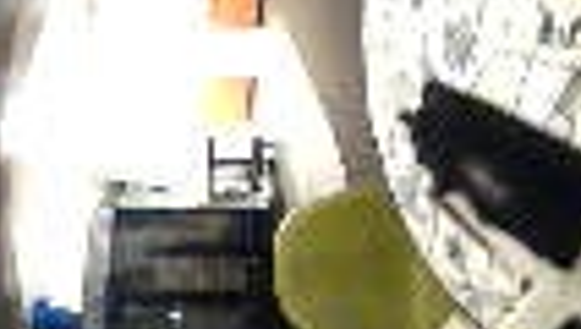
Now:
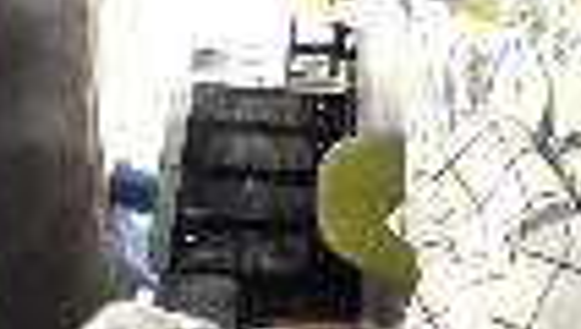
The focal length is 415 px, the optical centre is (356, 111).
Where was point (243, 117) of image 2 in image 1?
[167, 239]
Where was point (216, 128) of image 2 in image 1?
[138, 253]
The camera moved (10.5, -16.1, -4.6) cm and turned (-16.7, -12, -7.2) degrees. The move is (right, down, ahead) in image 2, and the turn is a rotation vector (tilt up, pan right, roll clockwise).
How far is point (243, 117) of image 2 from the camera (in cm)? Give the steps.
Match in image 1: (167, 239)
Lens distortion: too large to triangulate
Estimated depth ≈ 429.8 cm
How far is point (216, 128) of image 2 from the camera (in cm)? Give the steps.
Match in image 1: (138, 253)
Lens distortion: too large to triangulate
Estimated depth ≈ 417.8 cm
